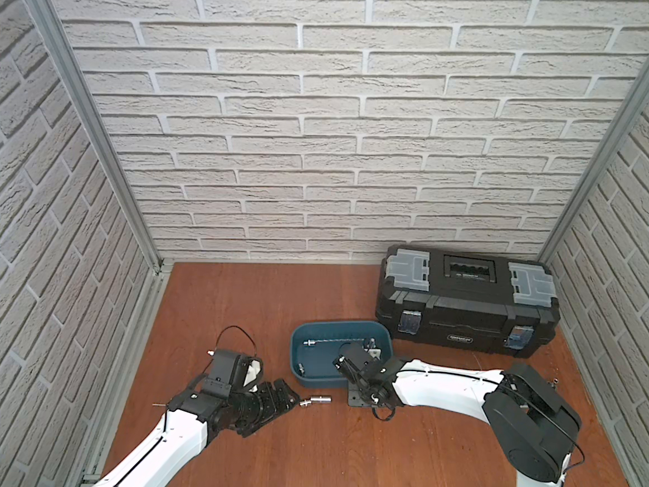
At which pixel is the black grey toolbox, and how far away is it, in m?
(512, 297), 0.918 m
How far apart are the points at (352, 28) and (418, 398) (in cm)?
70.4
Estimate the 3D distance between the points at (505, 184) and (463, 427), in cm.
63.2
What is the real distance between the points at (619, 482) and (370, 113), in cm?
95.5
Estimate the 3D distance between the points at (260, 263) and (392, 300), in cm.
48.4
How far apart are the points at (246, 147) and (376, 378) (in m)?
0.649
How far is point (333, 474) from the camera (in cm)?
84.4
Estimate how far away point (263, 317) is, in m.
1.104
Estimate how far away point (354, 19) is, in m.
0.771
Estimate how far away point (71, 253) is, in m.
0.859
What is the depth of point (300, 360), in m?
1.006
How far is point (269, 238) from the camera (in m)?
1.204
